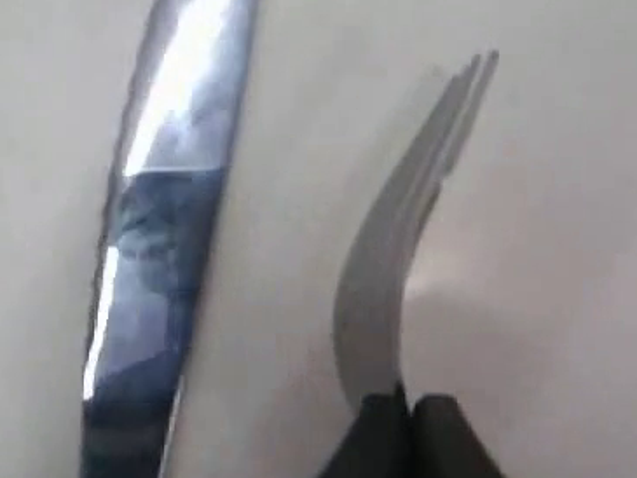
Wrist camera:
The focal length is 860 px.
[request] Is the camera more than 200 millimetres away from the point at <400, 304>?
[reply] no
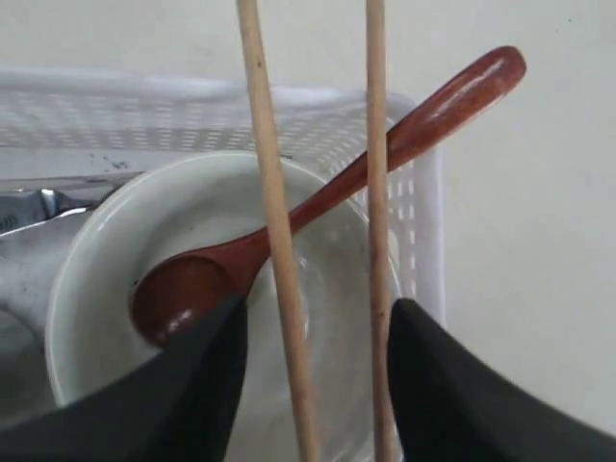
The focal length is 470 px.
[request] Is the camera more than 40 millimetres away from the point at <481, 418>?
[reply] yes
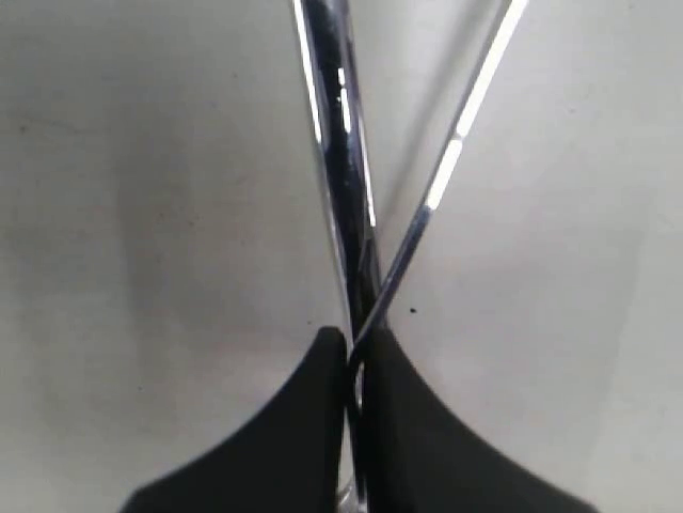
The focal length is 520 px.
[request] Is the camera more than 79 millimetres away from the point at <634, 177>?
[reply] yes
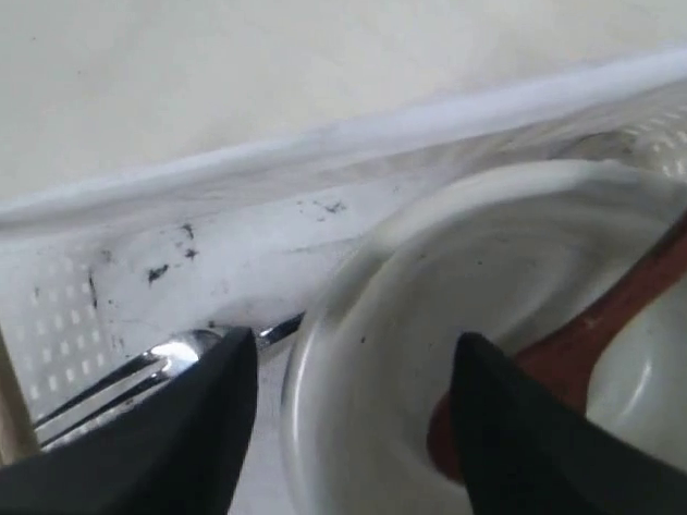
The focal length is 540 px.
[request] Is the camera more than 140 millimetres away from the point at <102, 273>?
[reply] yes
